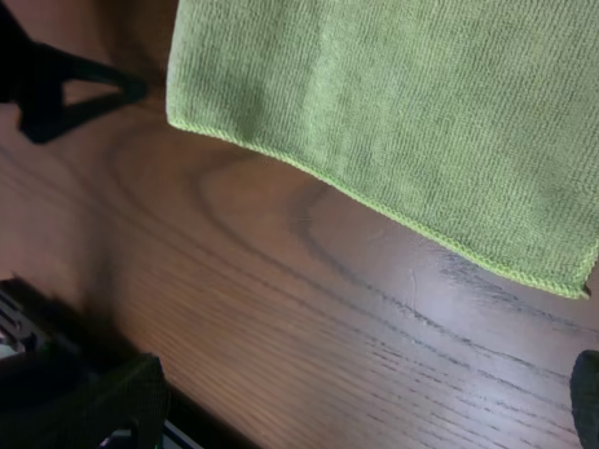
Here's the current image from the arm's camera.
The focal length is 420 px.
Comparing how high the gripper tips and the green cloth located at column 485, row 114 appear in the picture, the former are lower.
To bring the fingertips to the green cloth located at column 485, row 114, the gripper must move 48 mm right, 45 mm up and 96 mm forward.
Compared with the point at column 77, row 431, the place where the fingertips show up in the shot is higher.
